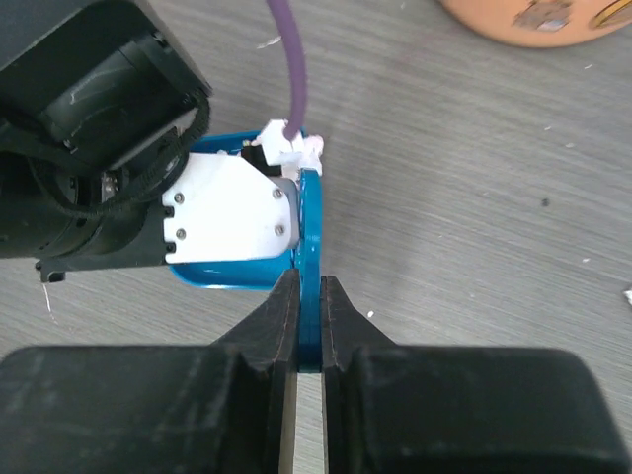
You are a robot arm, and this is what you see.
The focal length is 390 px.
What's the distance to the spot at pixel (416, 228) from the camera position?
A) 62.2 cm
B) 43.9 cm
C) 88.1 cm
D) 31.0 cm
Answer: D)
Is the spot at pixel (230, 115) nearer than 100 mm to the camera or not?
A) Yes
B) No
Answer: B)
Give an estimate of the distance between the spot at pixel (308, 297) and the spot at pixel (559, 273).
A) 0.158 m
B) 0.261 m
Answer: B)
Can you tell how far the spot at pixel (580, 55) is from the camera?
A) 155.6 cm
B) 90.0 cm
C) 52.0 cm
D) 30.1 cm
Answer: D)
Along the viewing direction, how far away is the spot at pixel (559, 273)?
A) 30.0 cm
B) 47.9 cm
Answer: A)
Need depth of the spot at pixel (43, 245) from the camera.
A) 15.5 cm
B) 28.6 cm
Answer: A)
